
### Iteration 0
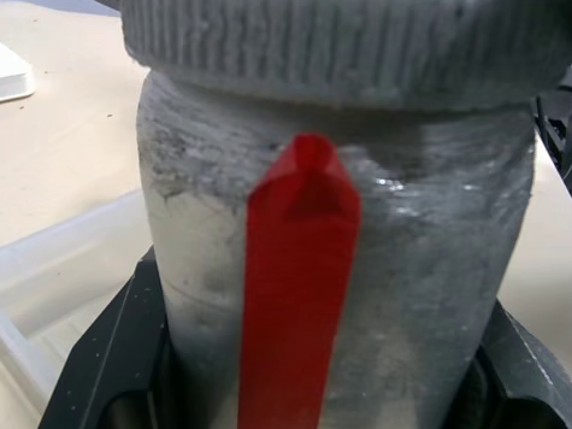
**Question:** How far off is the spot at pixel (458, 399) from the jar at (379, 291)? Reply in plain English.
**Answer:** 23 mm or so.


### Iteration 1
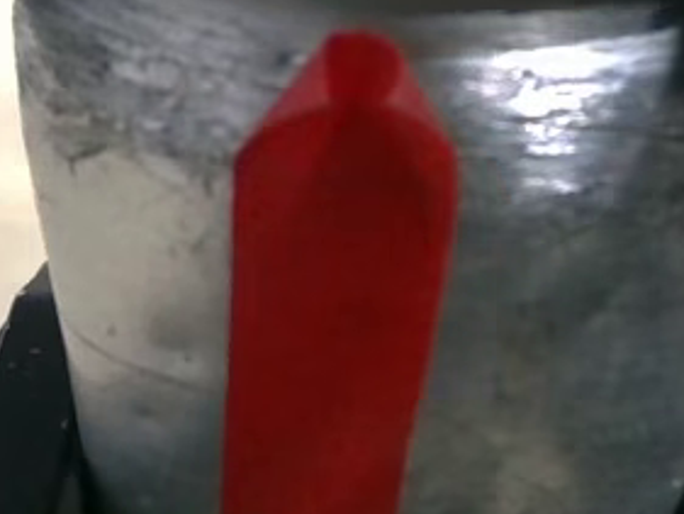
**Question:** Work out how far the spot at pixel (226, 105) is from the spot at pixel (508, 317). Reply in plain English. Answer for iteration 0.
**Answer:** Roughly 49 mm.

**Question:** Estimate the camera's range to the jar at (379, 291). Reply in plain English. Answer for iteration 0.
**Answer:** It's 54 mm away.

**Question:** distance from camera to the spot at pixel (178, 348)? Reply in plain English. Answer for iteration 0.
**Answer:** I'd say 62 mm.

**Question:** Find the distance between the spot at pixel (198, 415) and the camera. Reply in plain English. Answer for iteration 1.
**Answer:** 56 mm from the camera.

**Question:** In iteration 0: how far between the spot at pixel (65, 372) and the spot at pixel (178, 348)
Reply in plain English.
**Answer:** Around 15 mm.

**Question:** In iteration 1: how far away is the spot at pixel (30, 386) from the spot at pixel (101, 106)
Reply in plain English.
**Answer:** The distance is about 23 mm.

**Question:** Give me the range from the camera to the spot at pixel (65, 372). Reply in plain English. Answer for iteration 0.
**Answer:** Roughly 59 mm.

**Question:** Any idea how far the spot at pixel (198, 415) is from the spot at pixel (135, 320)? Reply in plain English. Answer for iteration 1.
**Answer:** Approximately 7 mm.

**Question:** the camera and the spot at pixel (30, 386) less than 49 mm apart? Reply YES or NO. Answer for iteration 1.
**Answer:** NO

